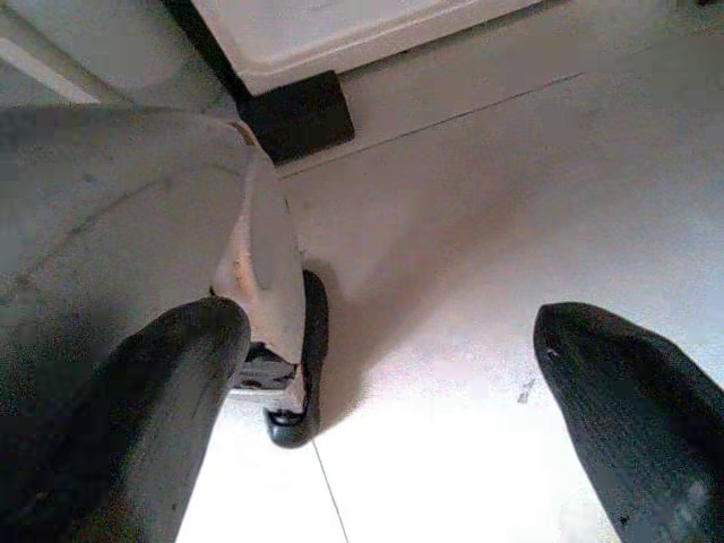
Compute the depth of the spot at pixel [488, 137] in camera coordinates.
[a] 871 millimeters
[b] 521 millimeters
[c] 1456 millimeters
b
Compute the depth of the spot at pixel [670, 500] in camera coordinates.
[a] 64 millimeters
[b] 138 millimeters
a
Compute the depth of the spot at pixel [151, 184] in camera coordinates.
[a] 115 millimeters
[b] 33 millimeters
[c] 215 millimeters
[d] 62 millimeters
a
